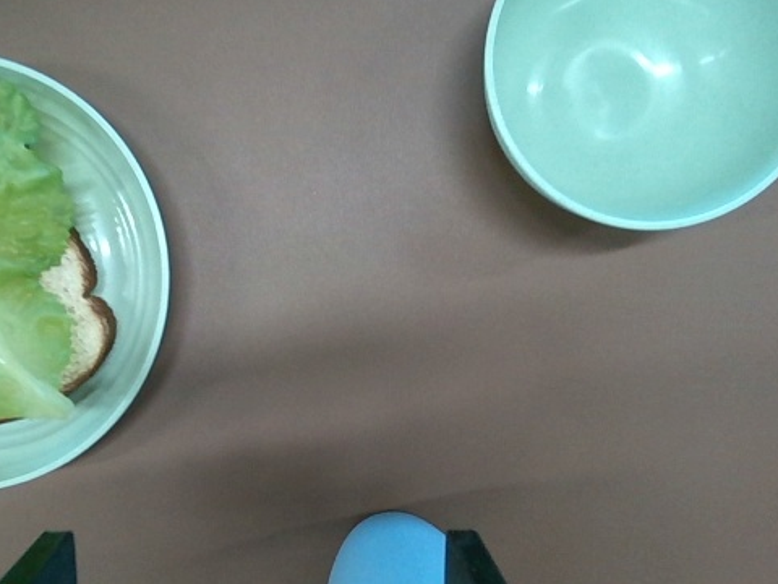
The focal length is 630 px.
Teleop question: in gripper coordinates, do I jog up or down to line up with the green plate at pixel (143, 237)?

Up

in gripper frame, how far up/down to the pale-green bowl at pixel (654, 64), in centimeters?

Up by 16.2 cm

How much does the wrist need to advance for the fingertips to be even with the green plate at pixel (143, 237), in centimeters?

About 13.8 cm

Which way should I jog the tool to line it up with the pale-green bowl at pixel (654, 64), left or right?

Right

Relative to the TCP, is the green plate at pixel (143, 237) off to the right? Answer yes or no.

No

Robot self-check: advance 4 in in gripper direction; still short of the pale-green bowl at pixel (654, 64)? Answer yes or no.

Yes

